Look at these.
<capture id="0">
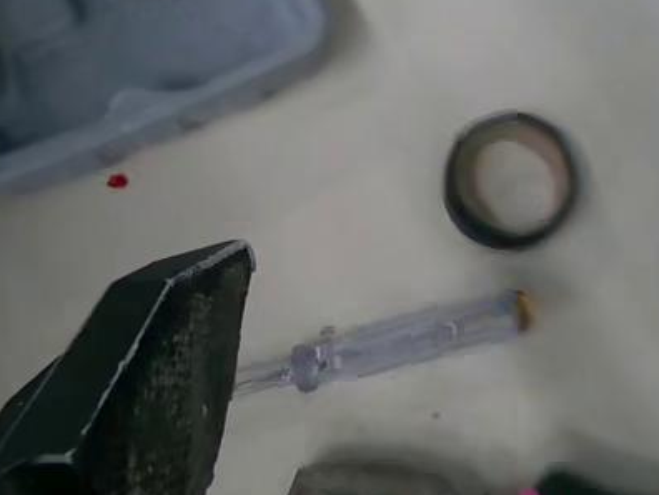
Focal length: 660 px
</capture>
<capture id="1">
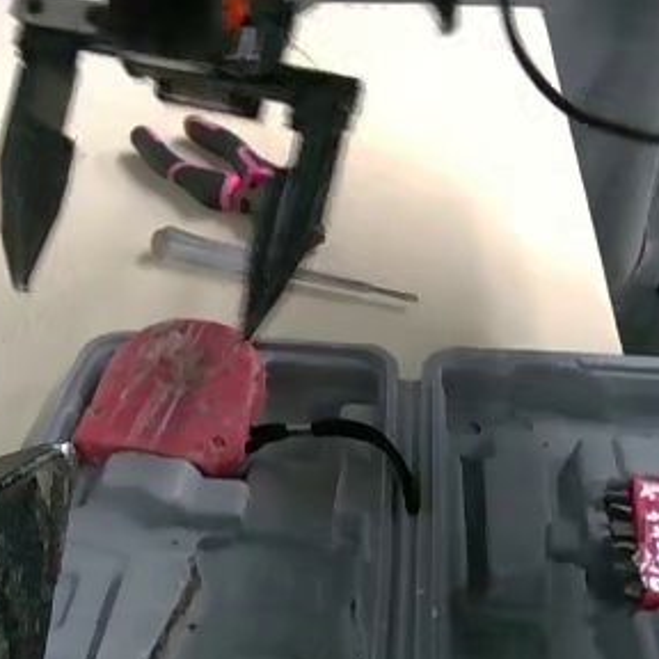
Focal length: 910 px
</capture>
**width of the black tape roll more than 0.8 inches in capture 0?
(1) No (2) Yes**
2

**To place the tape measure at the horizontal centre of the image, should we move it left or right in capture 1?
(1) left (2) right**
2

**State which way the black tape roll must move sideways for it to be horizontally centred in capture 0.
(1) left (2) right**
1

